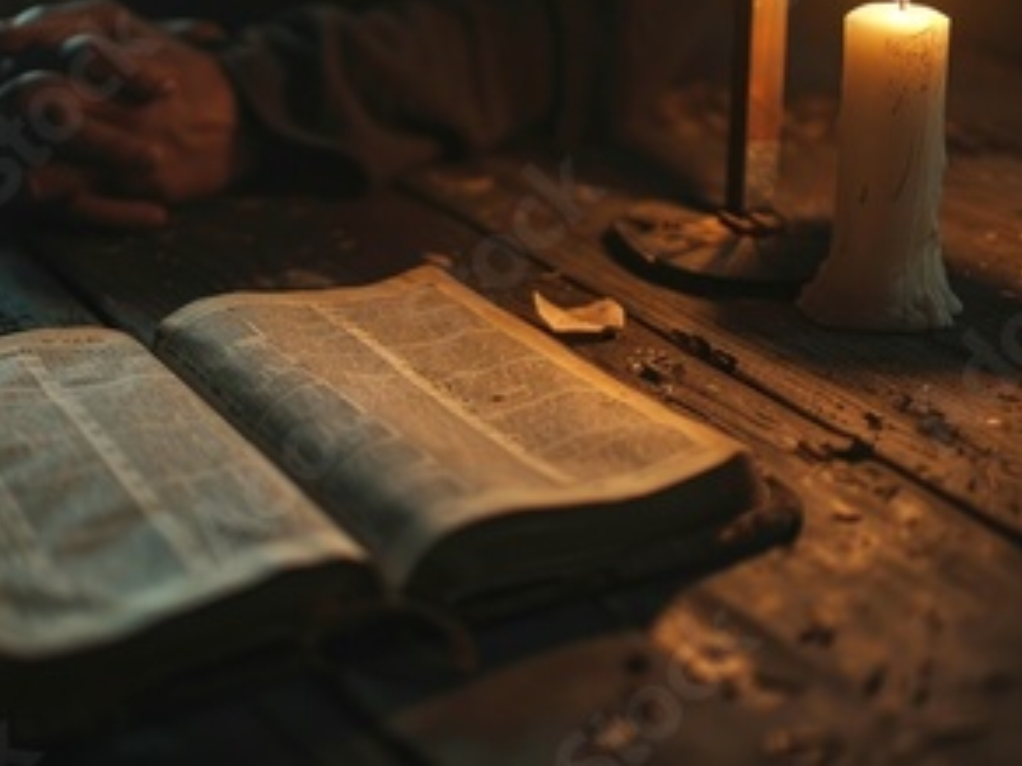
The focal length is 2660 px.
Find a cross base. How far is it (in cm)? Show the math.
Position in the image: (719, 246)
Edge pixels: (610, 239), (824, 253)
Size in pixels = √((824 − 610)² + (253 − 239)²) = 214 px
True size ≈ 8.7 cm
Depth = focal length × true size ÷ size in pixels = 2660 × 8.7 ÷ 214 = 108.1 cm
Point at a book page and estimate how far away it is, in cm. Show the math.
Position in the image: (425, 407)
Edge pixels: (159, 351), (733, 456)
Size in pixels = √((733 − 159)² + (456 − 351)²) = 584 px
True size ≈ 19.5 cm
Depth = focal length × true size ÷ size in pixels = 2660 × 19.5 ÷ 584 = 88.8 cm
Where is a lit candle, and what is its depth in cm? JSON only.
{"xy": [890, 169], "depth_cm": 98.2}
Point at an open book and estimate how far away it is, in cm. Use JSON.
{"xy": [229, 484], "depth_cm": 83.7}
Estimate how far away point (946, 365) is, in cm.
97.1
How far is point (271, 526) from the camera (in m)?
0.812
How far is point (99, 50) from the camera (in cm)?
114.6
